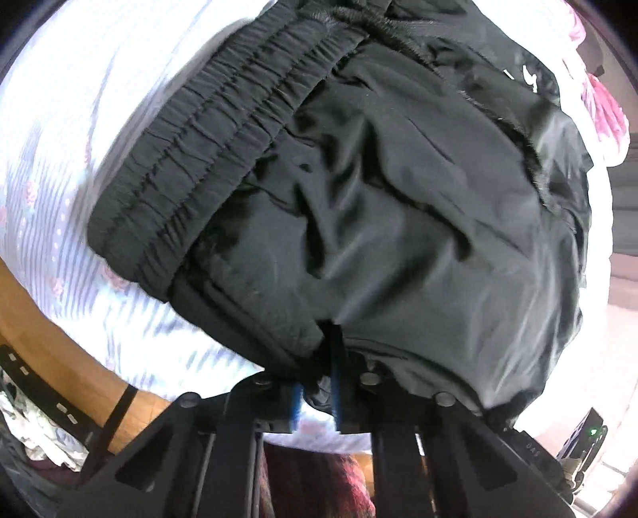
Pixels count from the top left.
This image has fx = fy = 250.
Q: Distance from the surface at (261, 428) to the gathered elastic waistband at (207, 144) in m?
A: 0.102 meters
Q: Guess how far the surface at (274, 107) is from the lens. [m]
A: 0.085 meters
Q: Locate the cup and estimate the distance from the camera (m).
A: not found
